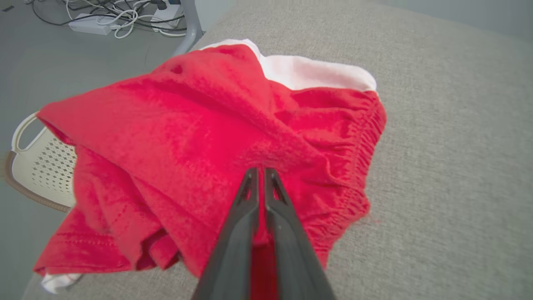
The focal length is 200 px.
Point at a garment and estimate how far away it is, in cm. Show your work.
Location: (200, 124)
Edge pixels: (74, 172), (375, 145)
Apparent span = √((375 - 74)² + (172 - 145)²) = 302 px
Physical span ≈ 15.8 cm
Distance = focal length × physical span / apparent span = 200 × 15.8 / 302 = 10.5 cm
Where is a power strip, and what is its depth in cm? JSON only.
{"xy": [91, 25], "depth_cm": 83.5}
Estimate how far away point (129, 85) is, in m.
0.118
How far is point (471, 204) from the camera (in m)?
0.116
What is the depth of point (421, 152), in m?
0.133
